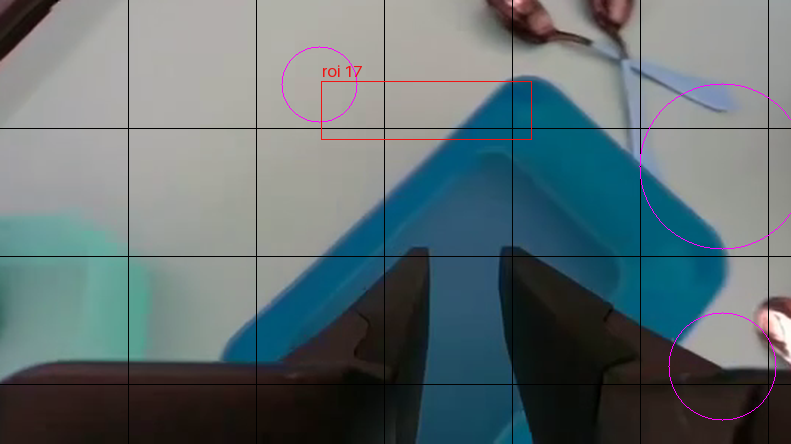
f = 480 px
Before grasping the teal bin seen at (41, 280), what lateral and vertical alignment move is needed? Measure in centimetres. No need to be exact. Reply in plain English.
Just 20 cm to the left and 7 cm down.
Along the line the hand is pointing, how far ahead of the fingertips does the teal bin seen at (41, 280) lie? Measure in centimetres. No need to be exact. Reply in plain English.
That'd be 11 cm.
